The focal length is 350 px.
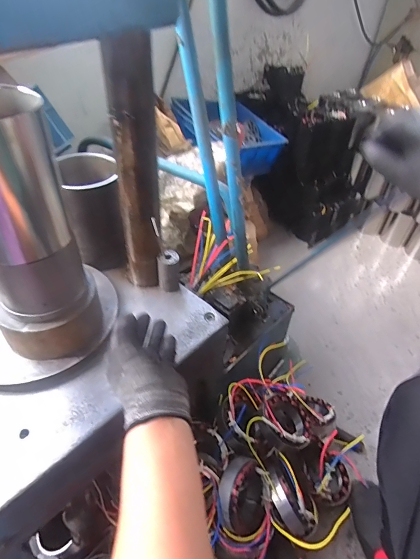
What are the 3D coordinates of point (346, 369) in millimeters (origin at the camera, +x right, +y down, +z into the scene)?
(409, 269, 1062)

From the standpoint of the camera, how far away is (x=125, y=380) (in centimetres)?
37.4

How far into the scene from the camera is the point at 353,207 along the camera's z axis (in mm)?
1564

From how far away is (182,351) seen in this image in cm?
57.0

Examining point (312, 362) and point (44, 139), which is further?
point (312, 362)

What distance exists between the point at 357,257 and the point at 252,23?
1.013 metres

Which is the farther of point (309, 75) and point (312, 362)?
point (309, 75)

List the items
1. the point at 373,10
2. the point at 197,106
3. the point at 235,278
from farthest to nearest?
the point at 373,10 > the point at 235,278 > the point at 197,106

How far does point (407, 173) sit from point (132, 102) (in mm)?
350

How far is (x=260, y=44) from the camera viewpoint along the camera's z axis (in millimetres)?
1458

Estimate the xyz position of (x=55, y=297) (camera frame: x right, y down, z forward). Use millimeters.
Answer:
(-209, 24, 480)

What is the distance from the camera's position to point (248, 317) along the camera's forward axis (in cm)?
84.5

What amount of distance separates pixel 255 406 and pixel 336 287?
0.716 meters

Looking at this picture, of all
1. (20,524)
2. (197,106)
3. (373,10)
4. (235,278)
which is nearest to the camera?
(20,524)

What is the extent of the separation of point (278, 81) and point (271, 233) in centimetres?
63.8

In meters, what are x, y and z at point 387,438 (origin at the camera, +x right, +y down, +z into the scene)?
(0.257, 0.231, 0.514)

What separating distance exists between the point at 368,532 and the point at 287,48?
1.824 m

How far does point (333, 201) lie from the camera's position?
4.940 feet

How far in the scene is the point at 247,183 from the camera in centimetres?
128.9

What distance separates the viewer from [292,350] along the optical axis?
3.673 ft

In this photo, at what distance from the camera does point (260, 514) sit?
64.2cm

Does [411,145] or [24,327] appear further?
[24,327]

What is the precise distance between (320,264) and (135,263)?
0.929 metres
